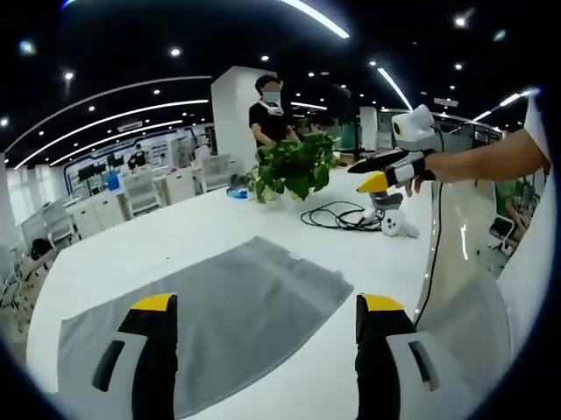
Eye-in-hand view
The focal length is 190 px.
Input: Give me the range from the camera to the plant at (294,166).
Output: 67.7 cm.
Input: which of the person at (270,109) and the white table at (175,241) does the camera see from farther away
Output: The person.
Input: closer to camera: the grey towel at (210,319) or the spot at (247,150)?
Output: The grey towel at (210,319).
